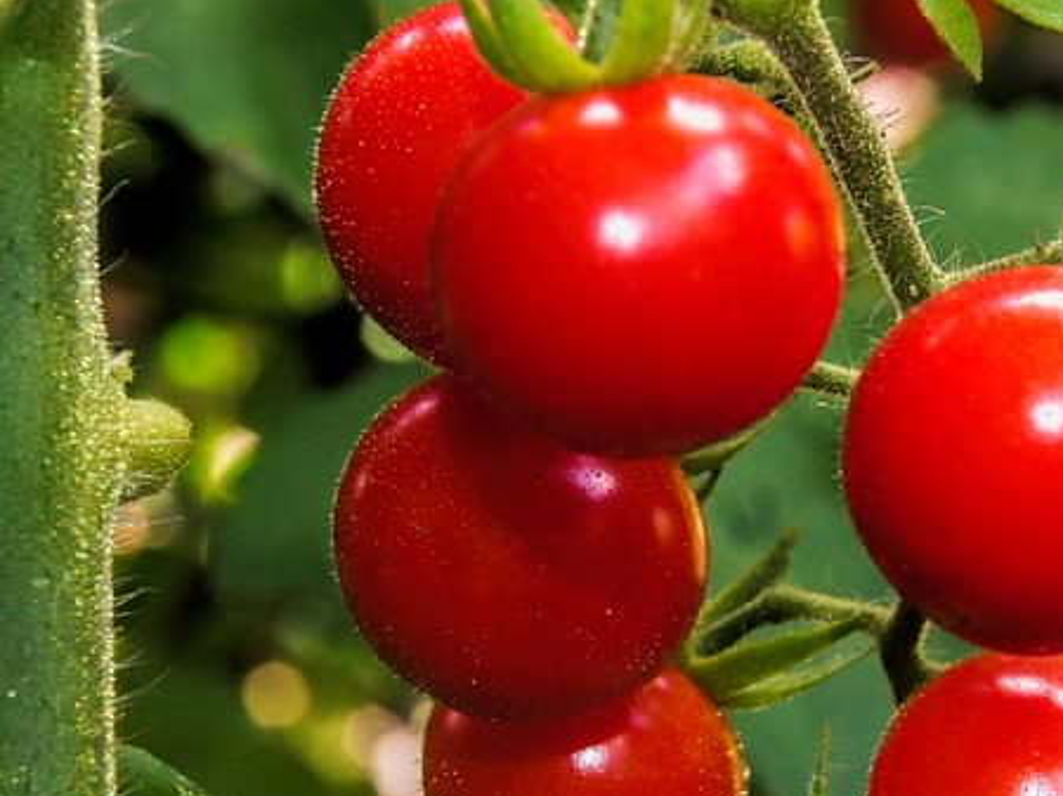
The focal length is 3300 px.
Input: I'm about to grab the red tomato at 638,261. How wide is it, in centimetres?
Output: 2.4 cm.
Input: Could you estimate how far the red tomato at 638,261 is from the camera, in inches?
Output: 7.6 in.
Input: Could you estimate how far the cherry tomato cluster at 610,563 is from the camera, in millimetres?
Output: 229 mm.
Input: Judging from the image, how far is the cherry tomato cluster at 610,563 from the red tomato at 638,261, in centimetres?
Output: 4.0 cm.
